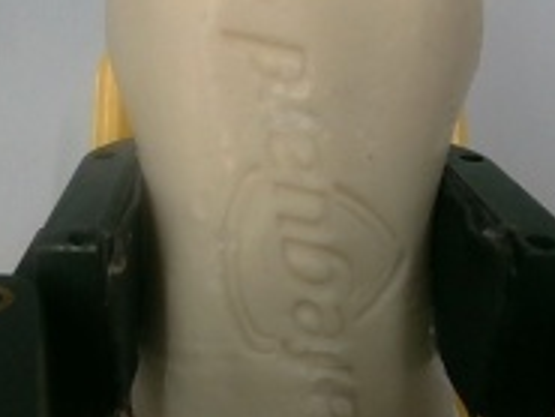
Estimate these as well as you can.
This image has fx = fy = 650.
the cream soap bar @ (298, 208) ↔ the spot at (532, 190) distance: 16 centimetres
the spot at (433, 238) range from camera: 9 centimetres
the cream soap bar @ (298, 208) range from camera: 7 centimetres
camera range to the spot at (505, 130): 21 centimetres
